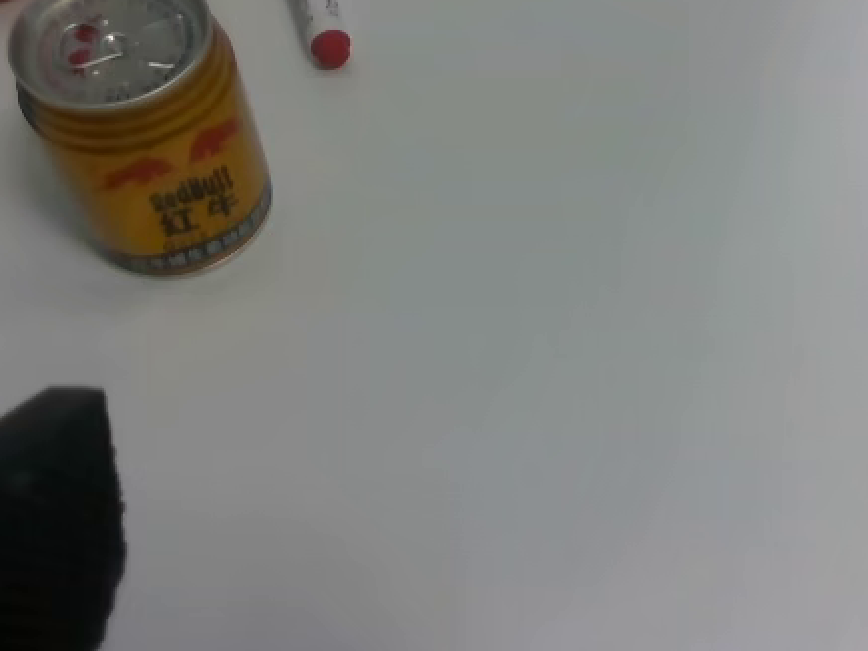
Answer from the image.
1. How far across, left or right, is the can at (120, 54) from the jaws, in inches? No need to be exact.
5 in left
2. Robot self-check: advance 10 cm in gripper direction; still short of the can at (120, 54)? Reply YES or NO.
YES
